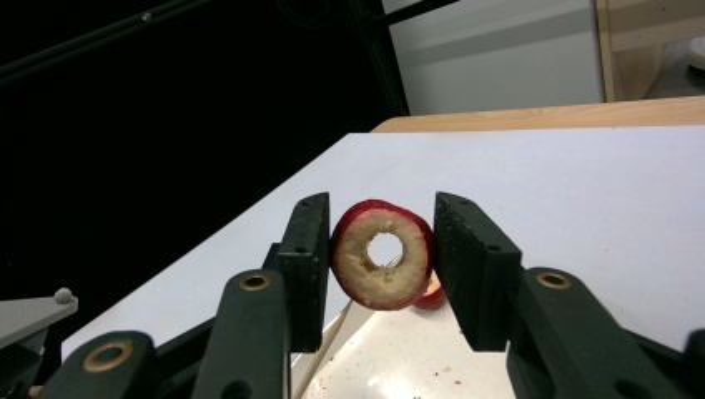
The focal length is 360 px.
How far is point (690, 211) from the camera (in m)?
0.227
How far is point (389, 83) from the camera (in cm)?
141.6
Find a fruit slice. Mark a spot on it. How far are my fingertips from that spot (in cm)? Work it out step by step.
Where the fingertips would meet: at (380, 220), depth ≈ 11.2 cm
Fruit slice: at (384, 286), depth ≈ 8.1 cm
Forward = object depth - fingertip depth = 8.1 - 11.2 = -3.1 cm
Right of the fingertips ≈ -0.1 cm
Down from the fingertips ≈ 1.3 cm
Total distance = sqrt(forward^2 + right^2 + down^2) = sqrt((-3.1)^2 + (-0.1)^2 + 1.3^2) = 3.4 cm
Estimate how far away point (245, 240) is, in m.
0.464
